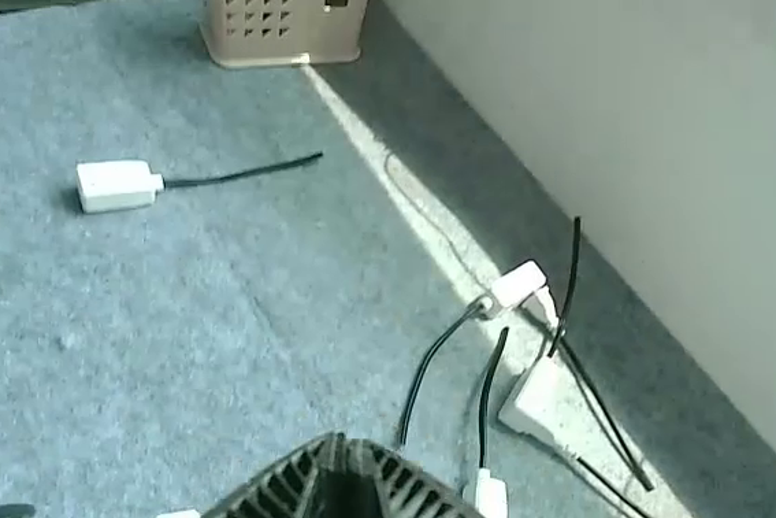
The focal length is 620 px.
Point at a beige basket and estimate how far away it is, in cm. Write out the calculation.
Location: (282, 29)
Edges: (201, 34), (359, 34)
Size in the image = 359 - 201 = 158 px
Actual size: about 13.9 cm
Distance from the camera = focal length * actual size / size in the image = 620 * 13.9 / 158 = 54.5 cm
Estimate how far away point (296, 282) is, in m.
0.446
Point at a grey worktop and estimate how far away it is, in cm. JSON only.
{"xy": [148, 343], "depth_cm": 39.6}
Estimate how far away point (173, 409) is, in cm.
37.8
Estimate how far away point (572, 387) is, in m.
0.458
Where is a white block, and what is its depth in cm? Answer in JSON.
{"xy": [533, 398], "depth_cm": 41.1}
